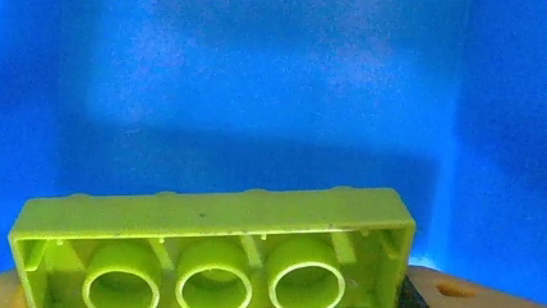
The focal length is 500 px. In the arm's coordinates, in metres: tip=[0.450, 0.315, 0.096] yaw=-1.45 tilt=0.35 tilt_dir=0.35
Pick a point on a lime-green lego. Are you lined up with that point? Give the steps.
Lime-green lego: at (210, 278)
Going straight down, the gripper lands at: (218, 298)
Error right in the image ≈ -0.002 m
Error up in the image ≈ 0.004 m
Image right, in the arm's axes = (cos(yaw), sin(yaw)) = (cos(-1.45), sin(-1.45)) = (0.121, -0.993)
Image up, in the arm's axes = (-sin(yaw), cos(yaw)) = (0.993, 0.121)
Move = error right × image right + error up × image up = -0.002 × (0.121, -0.993) + 0.004 × (0.993, 0.121) = (0.004, 0.002) m
New position = tip + move = (0.450, 0.315) + (0.004, 0.002) = (0.454, 0.317) m
Length of the move = √(0.004² + 0.002²) = 0.004 m
Lined up (within 0.02 m)? 0.004 < 0.02, so yes
